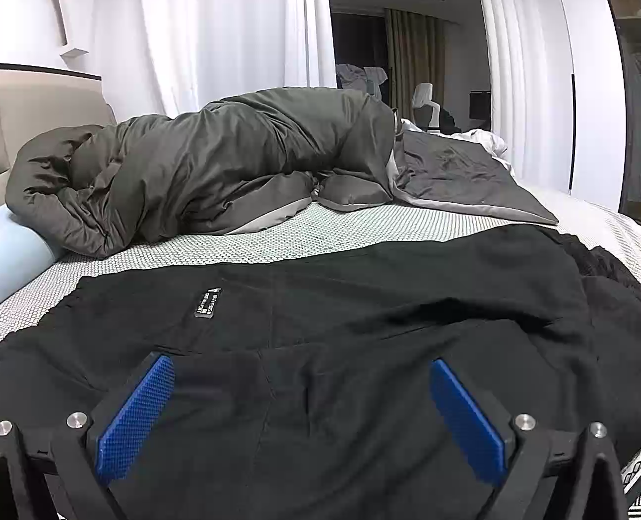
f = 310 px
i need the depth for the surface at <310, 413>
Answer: 22.0 cm
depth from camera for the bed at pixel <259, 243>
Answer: 63.9 cm
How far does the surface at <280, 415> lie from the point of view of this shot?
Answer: 21.8 cm
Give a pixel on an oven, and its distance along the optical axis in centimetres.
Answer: no oven in view
